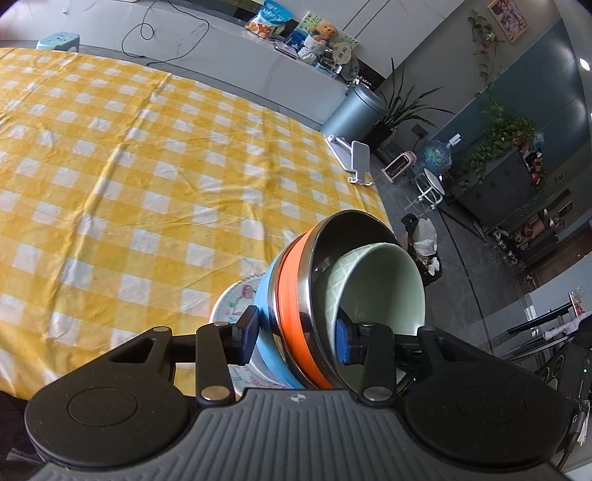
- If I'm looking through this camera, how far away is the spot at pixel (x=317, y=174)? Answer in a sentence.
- The camera is 50.4 centimetres from the spot at pixel (x=317, y=174).
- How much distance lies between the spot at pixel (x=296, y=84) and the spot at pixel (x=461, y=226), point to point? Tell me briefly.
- Close to 205.3 centimetres.
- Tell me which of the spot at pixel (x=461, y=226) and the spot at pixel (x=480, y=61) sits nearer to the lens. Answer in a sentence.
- That would be the spot at pixel (x=480, y=61).
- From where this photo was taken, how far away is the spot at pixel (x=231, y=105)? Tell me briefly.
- Somewhere near 47.6 centimetres.
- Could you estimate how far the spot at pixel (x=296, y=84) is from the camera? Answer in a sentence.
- That's 138.5 centimetres.
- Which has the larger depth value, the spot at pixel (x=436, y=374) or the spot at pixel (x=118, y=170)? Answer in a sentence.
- I think the spot at pixel (x=118, y=170).
